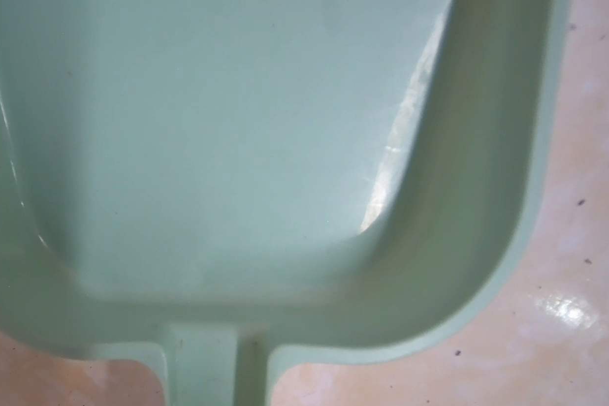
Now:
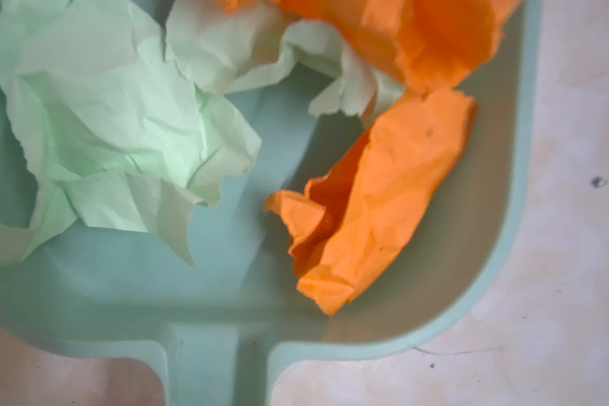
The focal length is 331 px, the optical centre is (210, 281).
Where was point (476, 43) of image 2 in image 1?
out of view
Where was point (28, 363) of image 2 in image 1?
out of view
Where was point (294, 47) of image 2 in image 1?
out of view
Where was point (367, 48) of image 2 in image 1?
out of view
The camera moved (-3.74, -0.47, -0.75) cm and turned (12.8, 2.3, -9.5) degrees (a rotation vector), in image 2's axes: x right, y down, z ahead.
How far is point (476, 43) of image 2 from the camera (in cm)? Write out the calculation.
Same point in image 1: out of view, so can't triangulate
Depth by eye ~ 6.2 cm
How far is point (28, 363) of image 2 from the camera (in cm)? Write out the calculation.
Same point in image 1: out of view, so can't triangulate
Depth by eye ~ 13.3 cm
